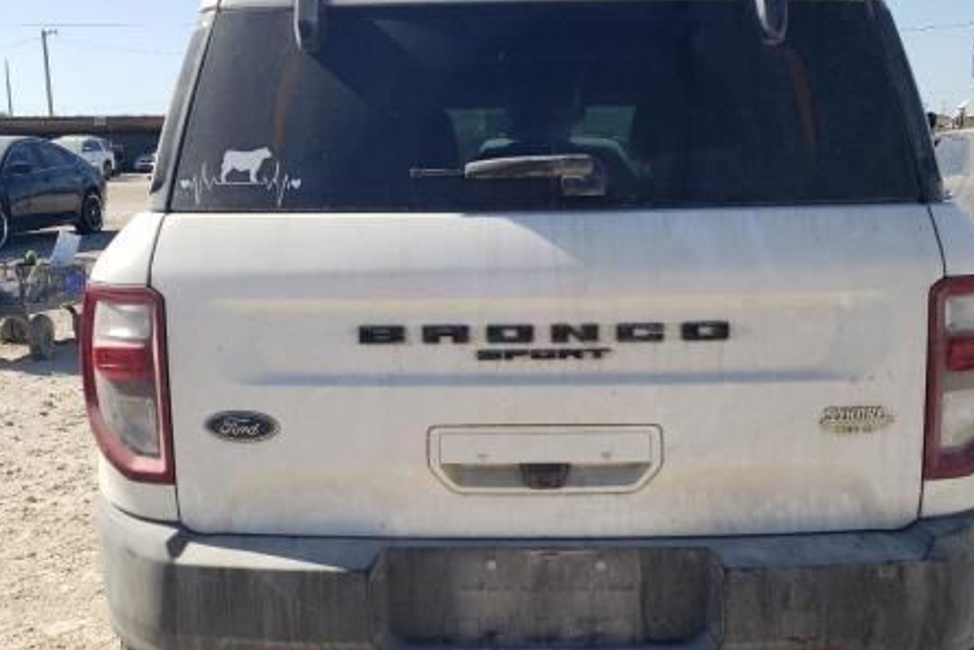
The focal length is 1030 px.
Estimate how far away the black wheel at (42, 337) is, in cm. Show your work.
Edge pixels: (41, 313), (41, 360)
True span ≈ 36.5 cm
Span in pixels = 360 − 313 = 47 px
Distance from the camera = focal length × true span ÷ span in pixels = 1030 × 36.5 ÷ 47 = 799.9 cm
